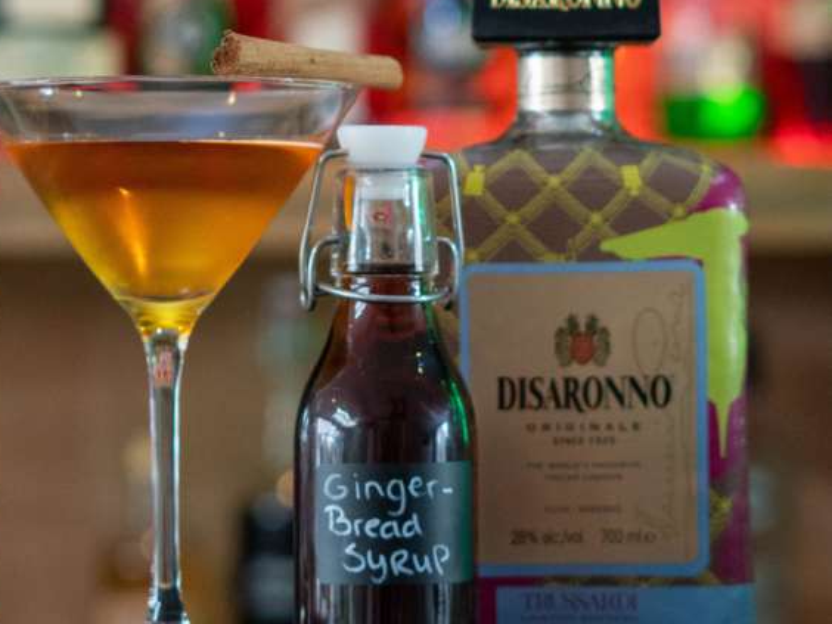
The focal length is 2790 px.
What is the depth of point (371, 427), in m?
0.875
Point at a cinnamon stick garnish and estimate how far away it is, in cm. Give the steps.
Location: (301, 64)
Edges: (214, 55), (403, 74)
Span in the image = √((403 − 214)² + (74 − 55)²) = 190 px
Physical span ≈ 6.2 cm
Distance = focal length × physical span / span in the image = 2790 × 6.2 / 190 = 91.0 cm
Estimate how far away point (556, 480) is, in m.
0.919
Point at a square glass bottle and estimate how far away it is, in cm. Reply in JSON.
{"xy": [602, 345], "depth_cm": 92.5}
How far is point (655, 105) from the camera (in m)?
1.697
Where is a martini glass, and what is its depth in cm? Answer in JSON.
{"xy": [165, 269], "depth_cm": 92.4}
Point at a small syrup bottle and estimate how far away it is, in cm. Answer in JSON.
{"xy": [385, 443], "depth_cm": 87.4}
